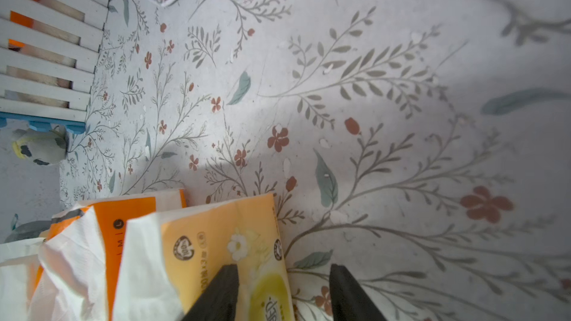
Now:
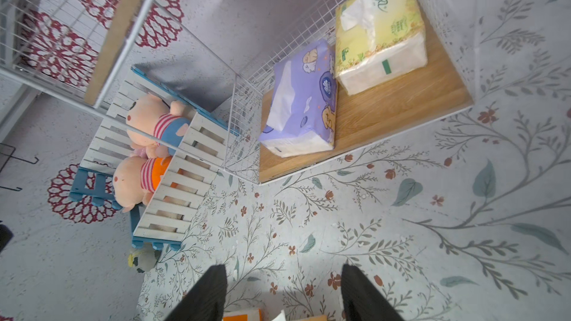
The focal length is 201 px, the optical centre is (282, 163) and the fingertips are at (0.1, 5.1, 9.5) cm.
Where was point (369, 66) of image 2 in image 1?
out of view
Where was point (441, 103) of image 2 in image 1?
out of view
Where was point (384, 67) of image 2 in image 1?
out of view
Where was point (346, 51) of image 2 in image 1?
out of view
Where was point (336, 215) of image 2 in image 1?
[288, 25]
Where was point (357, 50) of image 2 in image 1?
out of view
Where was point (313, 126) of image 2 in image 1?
out of view
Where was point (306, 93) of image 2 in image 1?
out of view
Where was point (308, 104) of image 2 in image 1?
out of view
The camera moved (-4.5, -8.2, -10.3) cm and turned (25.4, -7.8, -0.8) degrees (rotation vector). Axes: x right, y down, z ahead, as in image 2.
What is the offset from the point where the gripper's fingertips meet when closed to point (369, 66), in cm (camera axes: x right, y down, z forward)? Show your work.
Same point in image 1: out of view, so can't triangulate
Depth ≈ 23.6 cm
Right of the camera ≈ 10.2 cm
Down from the camera ≈ -10.7 cm
Offset = (right, down, depth) - fingertips = (10.2, -10.7, 23.6) - (0.1, 5.1, 9.5) = (10.1, -15.8, 14.1) cm
Between the fingers? no
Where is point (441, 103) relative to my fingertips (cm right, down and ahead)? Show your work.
Same point in image 1: out of view, so can't triangulate
Depth ≈ 21.1 cm
Right of the camera ≈ 16.7 cm
Down from the camera ≈ -5.9 cm
Offset = (right, down, depth) - fingertips = (16.7, -5.9, 21.1) - (0.1, 5.1, 9.5) = (16.6, -11.0, 11.6) cm
Between the fingers? no
